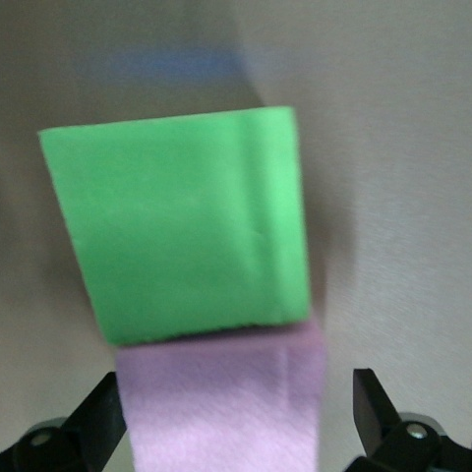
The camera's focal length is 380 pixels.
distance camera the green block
roughly 9.6cm

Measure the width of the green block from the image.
roughly 5.9cm

